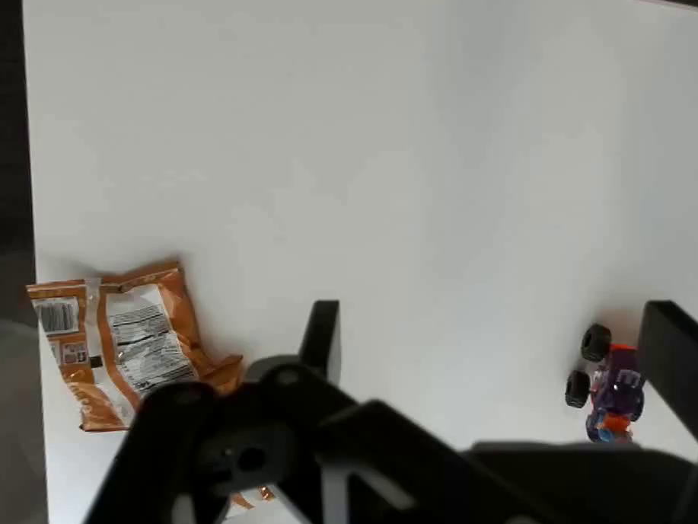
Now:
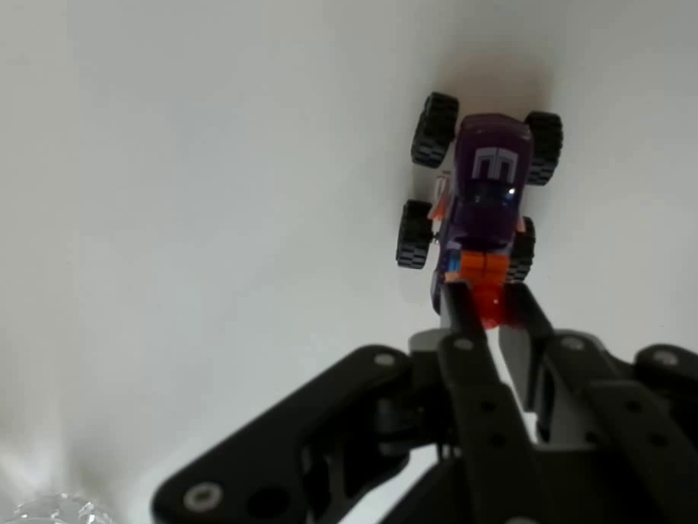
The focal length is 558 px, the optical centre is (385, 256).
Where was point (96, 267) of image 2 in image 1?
[401, 379]
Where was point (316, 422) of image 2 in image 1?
on the gripper
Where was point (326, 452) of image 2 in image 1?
on the gripper
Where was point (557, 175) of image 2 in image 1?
hidden
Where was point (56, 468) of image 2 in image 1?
hidden
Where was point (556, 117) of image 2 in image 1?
hidden
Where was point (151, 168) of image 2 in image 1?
[441, 336]
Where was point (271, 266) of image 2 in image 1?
[497, 390]
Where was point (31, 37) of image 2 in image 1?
[394, 272]
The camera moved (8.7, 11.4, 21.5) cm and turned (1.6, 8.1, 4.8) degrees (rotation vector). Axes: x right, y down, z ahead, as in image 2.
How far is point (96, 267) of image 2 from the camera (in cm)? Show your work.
Same point in image 1: (401, 379)
Lens distortion: small
Without the rotation = (401, 379) rotated by (-1.6, -8.1, -4.8) degrees = (333, 398)
Shift in x = 333 - 96 = 237 px
Pixels from centre = 333 - 385 = -52 px
Depth = (focal length * move right - pixels from centre * move ahead) / shift = (558 * 8.7 - (-52) * 21.5) / 237 = (4854.6 - (-1118)) / 237 = 5972.6 / 237 = 25.2 cm
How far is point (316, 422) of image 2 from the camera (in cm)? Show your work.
Same point in image 1: it moves with the camera, so can't triangulate
Depth: about 9.9 cm
